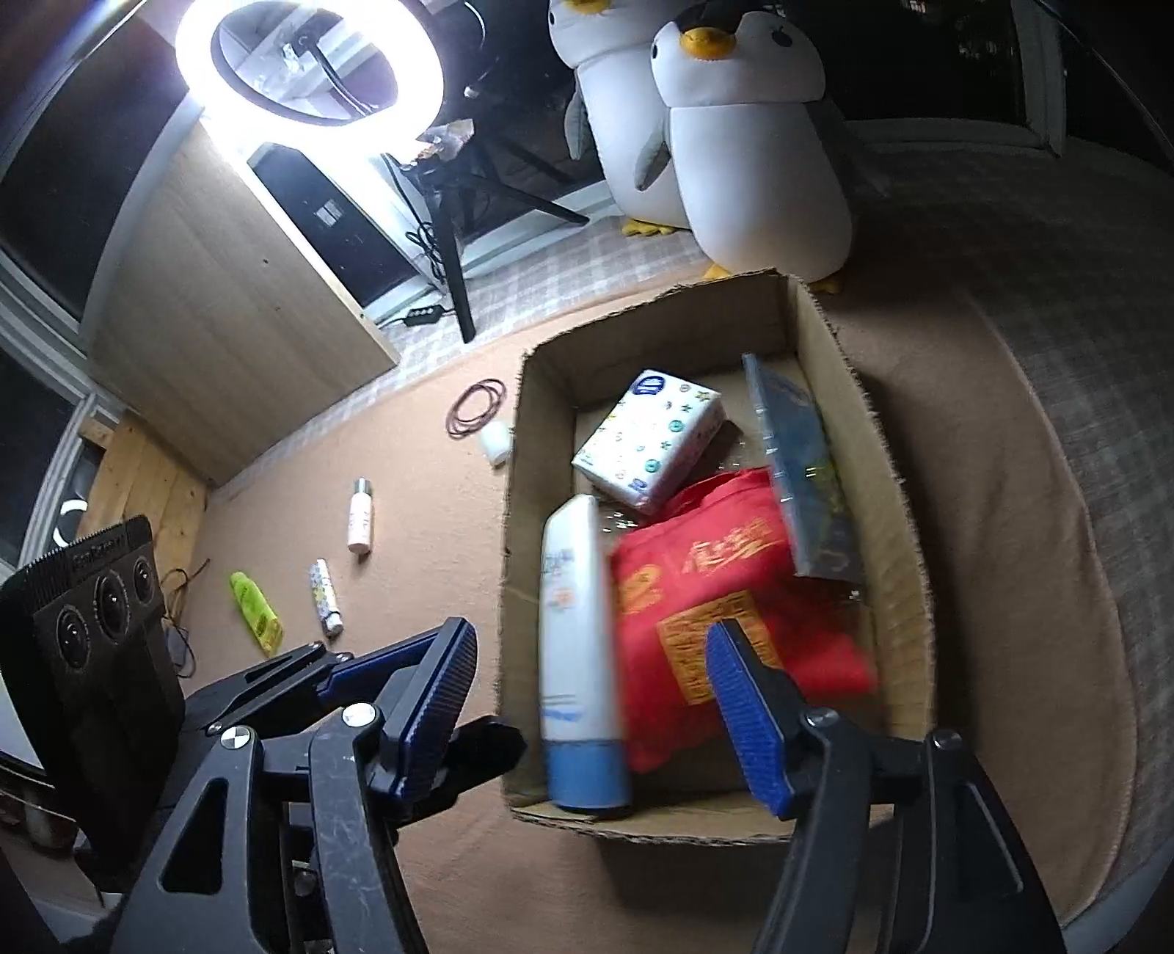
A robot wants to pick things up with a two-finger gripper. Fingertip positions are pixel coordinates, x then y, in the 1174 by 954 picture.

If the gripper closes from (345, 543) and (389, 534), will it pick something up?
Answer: Yes

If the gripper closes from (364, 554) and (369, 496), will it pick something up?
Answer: No

